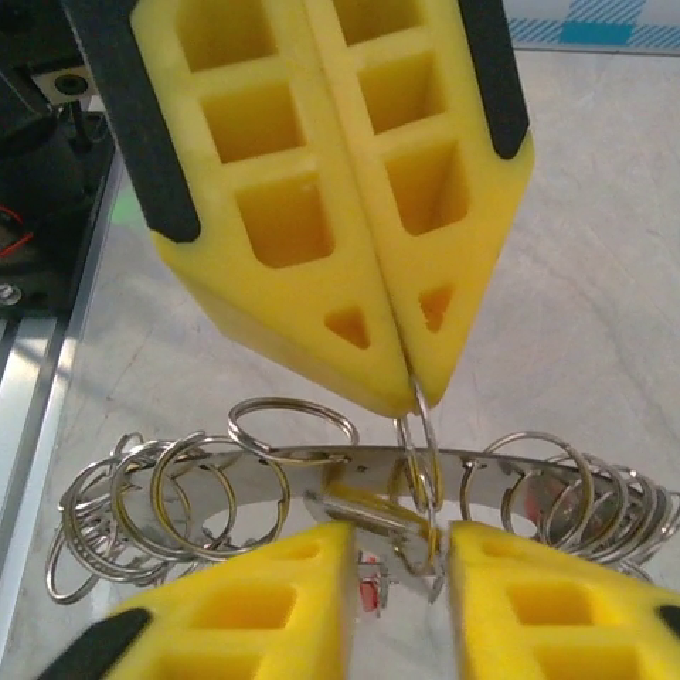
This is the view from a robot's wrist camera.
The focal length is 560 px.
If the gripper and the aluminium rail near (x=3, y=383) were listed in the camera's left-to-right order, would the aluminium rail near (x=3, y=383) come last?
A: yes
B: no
B
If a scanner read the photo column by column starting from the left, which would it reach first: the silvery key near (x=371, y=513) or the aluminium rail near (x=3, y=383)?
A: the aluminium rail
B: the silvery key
A
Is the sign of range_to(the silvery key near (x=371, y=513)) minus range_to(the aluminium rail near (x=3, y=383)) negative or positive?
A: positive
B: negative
B
